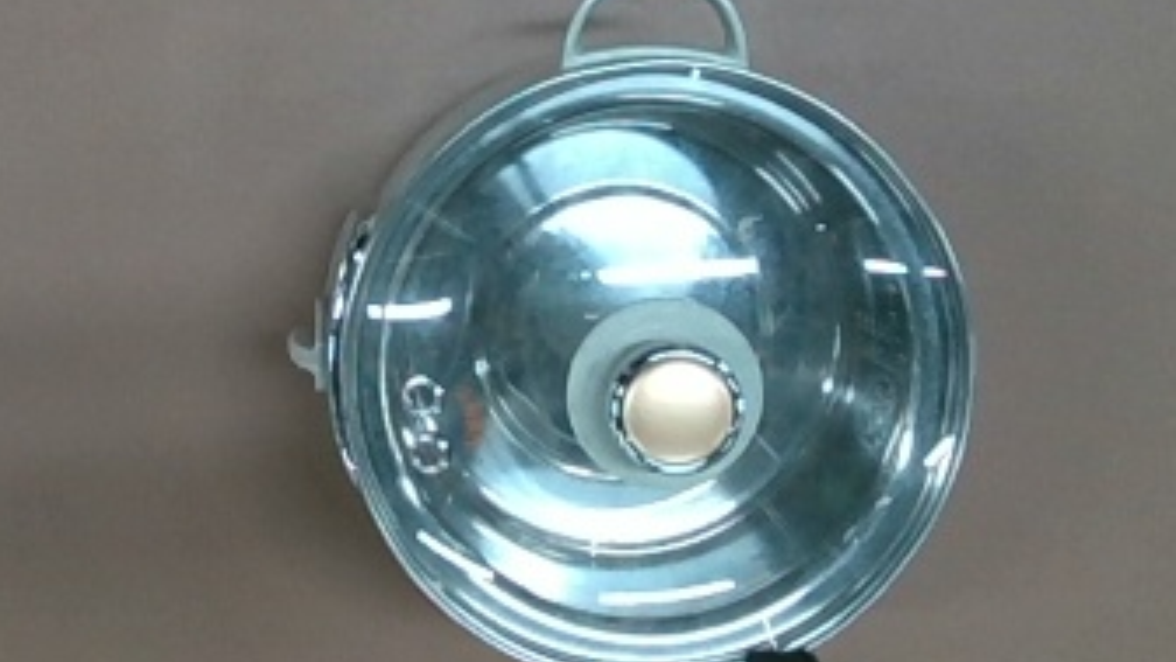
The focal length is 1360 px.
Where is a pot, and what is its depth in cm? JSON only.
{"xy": [631, 352], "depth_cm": 47.1}
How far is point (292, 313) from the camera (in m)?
0.648
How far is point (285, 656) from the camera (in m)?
0.656
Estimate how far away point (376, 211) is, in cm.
54.3
